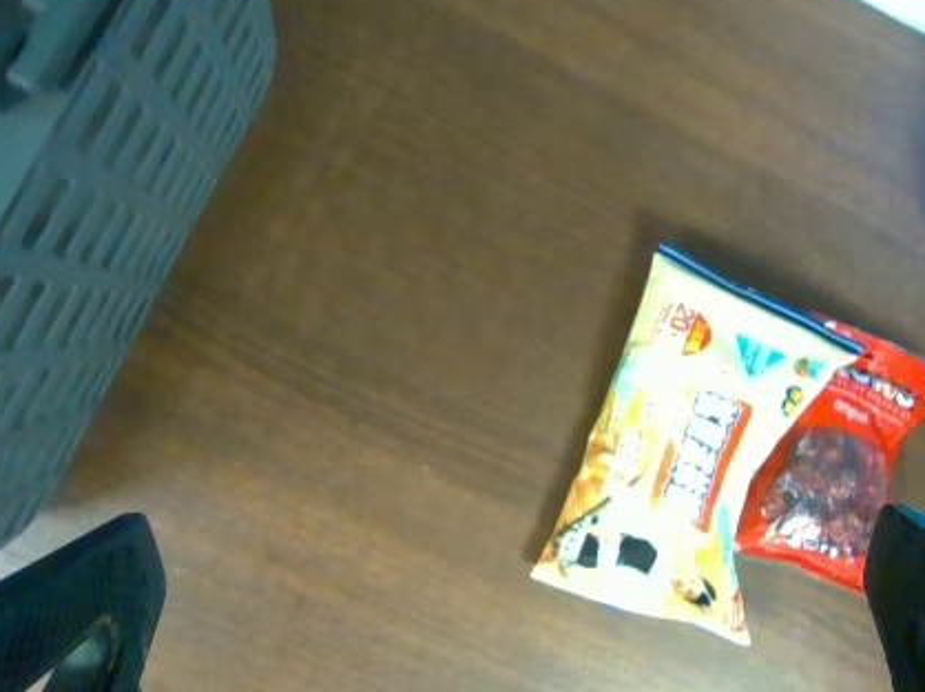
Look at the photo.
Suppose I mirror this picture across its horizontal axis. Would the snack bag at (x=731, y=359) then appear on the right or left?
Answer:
right
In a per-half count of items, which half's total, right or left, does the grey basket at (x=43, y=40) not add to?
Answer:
right
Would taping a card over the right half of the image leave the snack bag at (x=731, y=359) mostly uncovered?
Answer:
no
